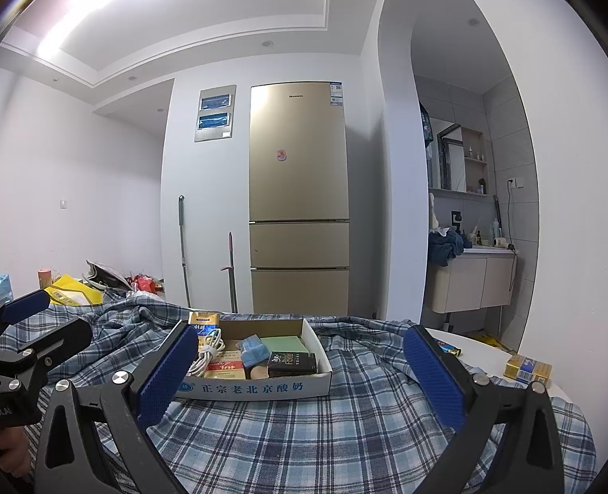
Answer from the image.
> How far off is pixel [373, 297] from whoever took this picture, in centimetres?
166.5
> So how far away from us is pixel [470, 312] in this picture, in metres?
1.744
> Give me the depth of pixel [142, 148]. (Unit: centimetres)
274.4
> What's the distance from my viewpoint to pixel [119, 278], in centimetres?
57.8
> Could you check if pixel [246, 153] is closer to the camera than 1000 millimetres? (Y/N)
N
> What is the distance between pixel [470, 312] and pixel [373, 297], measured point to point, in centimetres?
101.1
